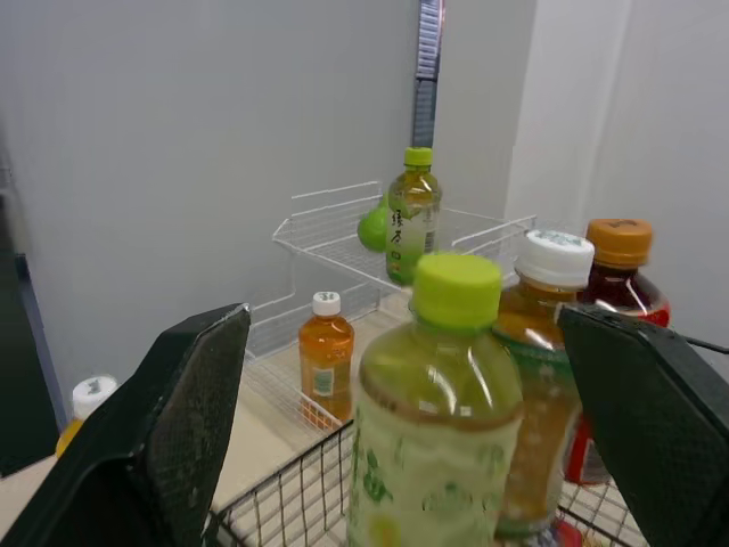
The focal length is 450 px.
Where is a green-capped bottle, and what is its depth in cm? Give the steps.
Location: (439, 388)
Endpoints: (355, 398), (522, 406)
Size in pixels = √((522 − 355)² + (406 − 398)²) = 167 px
Physical size ≈ 6.0 cm
Depth = focal length × physical size / size in pixels = 450 × 6.0 / 167 = 16.2 cm
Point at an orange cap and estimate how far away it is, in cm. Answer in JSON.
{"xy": [621, 239], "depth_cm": 21.5}
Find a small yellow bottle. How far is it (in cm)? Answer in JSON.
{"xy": [95, 390], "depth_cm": 29.4}
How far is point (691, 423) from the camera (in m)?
0.063
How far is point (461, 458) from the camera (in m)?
0.146
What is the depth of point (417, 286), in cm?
15.4
